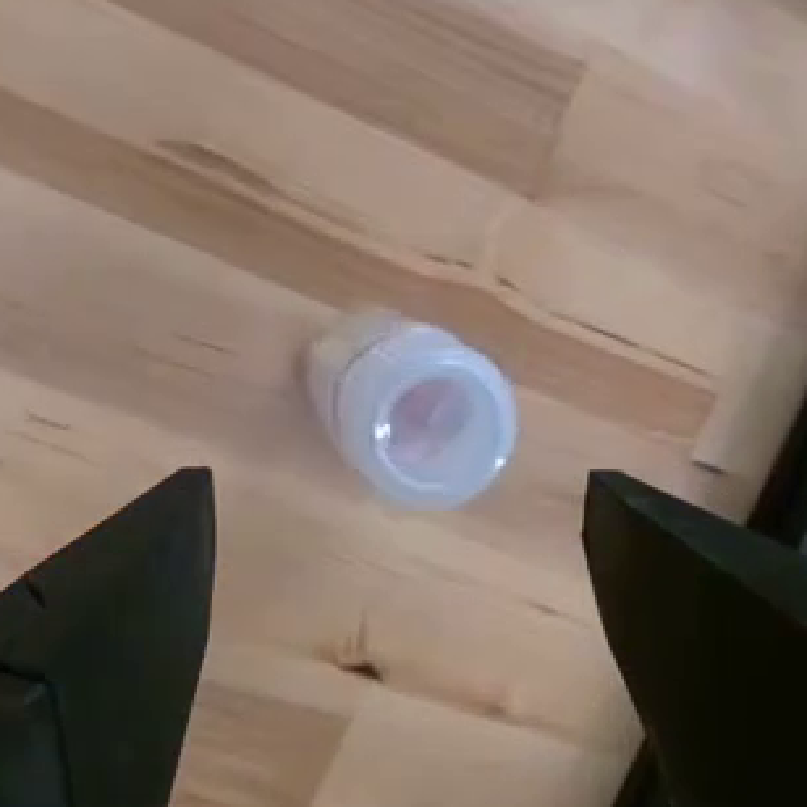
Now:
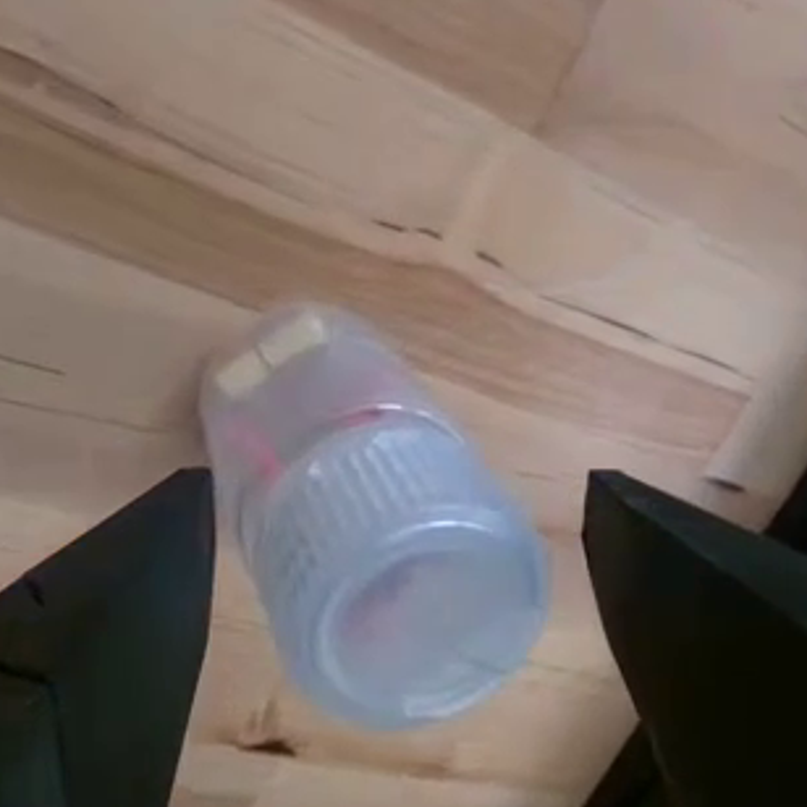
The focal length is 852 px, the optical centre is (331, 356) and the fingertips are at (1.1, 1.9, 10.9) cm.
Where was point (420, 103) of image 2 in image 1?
[453, 180]
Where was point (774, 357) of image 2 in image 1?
[732, 364]
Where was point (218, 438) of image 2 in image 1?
[320, 402]
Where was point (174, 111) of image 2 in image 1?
[301, 185]
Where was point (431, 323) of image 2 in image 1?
[467, 326]
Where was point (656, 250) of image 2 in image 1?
[629, 281]
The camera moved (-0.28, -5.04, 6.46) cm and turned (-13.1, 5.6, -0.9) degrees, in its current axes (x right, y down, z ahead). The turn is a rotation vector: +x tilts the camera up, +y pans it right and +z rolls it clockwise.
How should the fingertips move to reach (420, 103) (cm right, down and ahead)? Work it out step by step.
Same point in image 1: (453, 180)
Lens distortion: small
Without the rotation = (453, 180) rotated by (13.1, -5.6, 0.9) degrees = (379, -33)
Shift in y = -33 - 103 = -136 px
Pixels from centre = -33 - 356 = -389 px
Depth = (focal length * move down - pixels from centre * move ahead) / shift = (852 * (-5.04) - (-389) * 6.46) / (-136) = (-4294.08 - (-2512.94)) / (-136) = -1781.14 / (-136) = 13.1 cm
Right of the camera = (x - centre x) * depth / focal length = (420 - 331) * 13.1 / 852 = 1.4 cm
Down from the camera = (y - centre y) * depth / focal length = (103 - 356) * 13.1 / 852 = -3.9 cm
Offset = (right, down, depth) - fingertips = (1.4, -3.9, 13.1) - (1.1, 1.9, 10.9) = (0.3, -5.8, 2.2) cm
Between the fingers? no
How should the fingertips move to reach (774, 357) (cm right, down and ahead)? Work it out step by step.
Same point in image 1: (732, 364)
Lens distortion: small
Without the rotation = (732, 364) rotated by (13.1, -5.6, 0.9) degrees = (643, 175)
Shift in y = 175 - 357 = -182 px
Pixels from centre = 175 - 356 = -181 px
Depth = (focal length * move down - pixels from centre * move ahead) / shift = (852 * (-5.04) - (-181) * 6.46) / (-182) = (-4294.08 - (-1169.26)) / (-182) = -3124.82 / (-182) = 17.2 cm
Right of the camera = (x - centre x) * depth / focal length = (774 - 331) * 17.2 / 852 = 8.9 cm
Down from the camera = (y - centre y) * depth / focal length = (357 - 356) * 17.2 / 852 = 0.0 cm
Offset = (right, down, depth) - fingertips = (8.9, 0.0, 17.2) - (1.1, 1.9, 10.9) = (7.8, -1.9, 6.3) cm
Between the fingers? no
